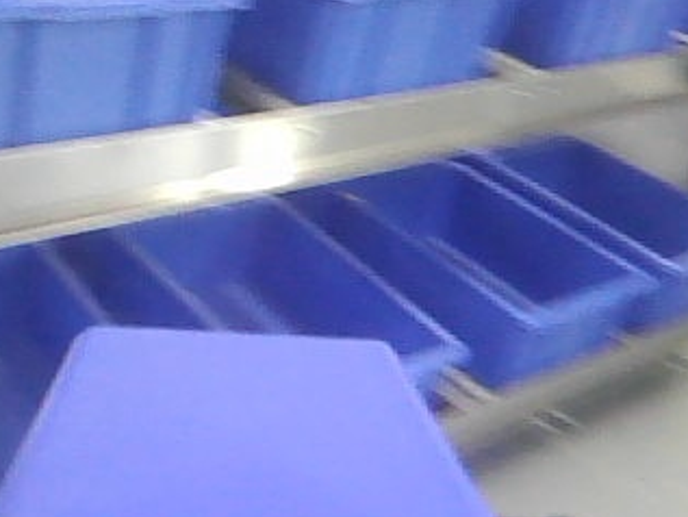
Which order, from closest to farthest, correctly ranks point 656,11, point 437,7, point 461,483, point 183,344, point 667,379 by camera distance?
1. point 461,483
2. point 183,344
3. point 437,7
4. point 656,11
5. point 667,379

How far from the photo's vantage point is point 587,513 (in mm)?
1985

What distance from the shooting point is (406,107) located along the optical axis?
4.639ft

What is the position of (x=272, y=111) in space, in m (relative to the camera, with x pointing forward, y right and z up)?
(1.275, -0.085, 0.173)

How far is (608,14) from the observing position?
5.462 feet

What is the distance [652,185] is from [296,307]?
2.950 ft

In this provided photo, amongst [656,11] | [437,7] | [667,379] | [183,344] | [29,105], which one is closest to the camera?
[183,344]

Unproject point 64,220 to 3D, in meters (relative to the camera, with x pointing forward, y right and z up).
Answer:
(1.089, -0.289, 0.040)

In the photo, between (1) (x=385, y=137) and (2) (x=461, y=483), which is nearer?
(2) (x=461, y=483)

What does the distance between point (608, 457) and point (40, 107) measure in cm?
153.9

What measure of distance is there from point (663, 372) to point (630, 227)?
366 mm

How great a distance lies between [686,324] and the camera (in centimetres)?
226.7

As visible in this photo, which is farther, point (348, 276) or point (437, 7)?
point (348, 276)

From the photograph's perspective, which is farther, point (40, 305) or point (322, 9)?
point (40, 305)

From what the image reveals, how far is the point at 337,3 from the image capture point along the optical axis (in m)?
1.251

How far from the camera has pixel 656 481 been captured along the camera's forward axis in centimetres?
216.0

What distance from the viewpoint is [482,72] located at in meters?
1.551

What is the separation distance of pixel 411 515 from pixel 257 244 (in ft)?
6.189

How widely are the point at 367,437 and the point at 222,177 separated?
115.4 cm

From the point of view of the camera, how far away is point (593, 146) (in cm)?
250.2

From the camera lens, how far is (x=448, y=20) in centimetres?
139.5

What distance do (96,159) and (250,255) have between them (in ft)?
2.906

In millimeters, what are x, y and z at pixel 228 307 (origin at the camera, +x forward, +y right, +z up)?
(1930, -207, -88)
